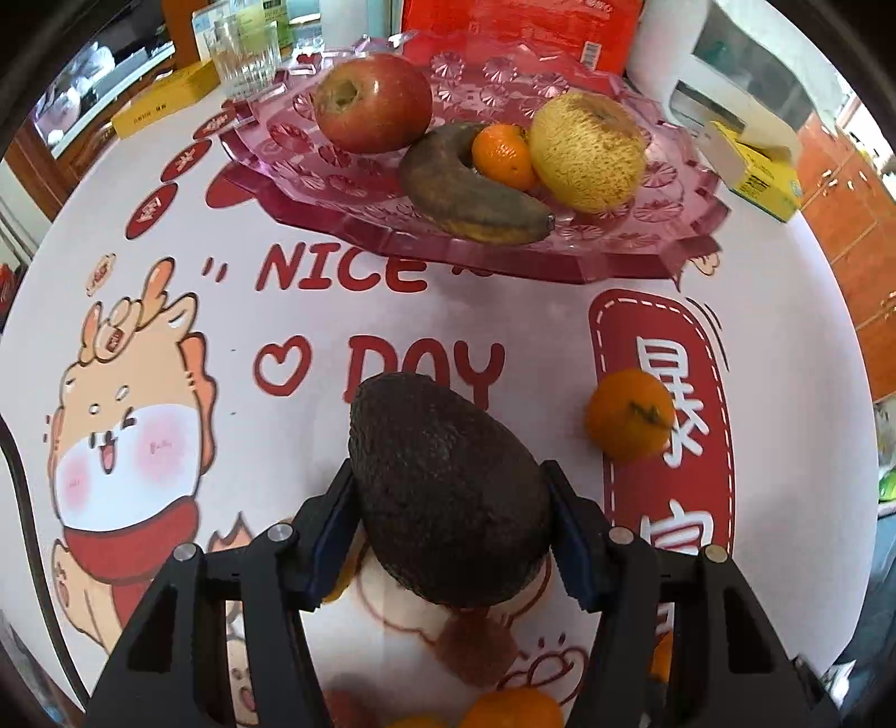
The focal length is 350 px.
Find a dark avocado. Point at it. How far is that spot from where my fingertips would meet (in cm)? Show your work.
Where the fingertips would meet: pixel (445, 469), depth ≈ 13.1 cm
Dark avocado: pixel (448, 488), depth ≈ 7.9 cm
Forward = object depth - fingertip depth = 7.9 - 13.1 = -5.2 cm
Right of the fingertips ≈ 0.1 cm
Down from the fingertips ≈ -0.9 cm
Total distance = sqrt(forward^2 + right^2 + down^2) = sqrt((-5.2)^2 + 0.1^2 + (-0.9)^2) = 5.3 cm
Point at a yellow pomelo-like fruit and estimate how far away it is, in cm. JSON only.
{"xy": [588, 152], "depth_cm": 12.0}
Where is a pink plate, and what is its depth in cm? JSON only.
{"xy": [661, 247], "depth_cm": 10.0}
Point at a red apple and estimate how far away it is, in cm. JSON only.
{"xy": [373, 104], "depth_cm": 12.4}
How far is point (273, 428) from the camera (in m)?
0.135
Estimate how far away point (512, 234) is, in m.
0.123
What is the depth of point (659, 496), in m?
0.136
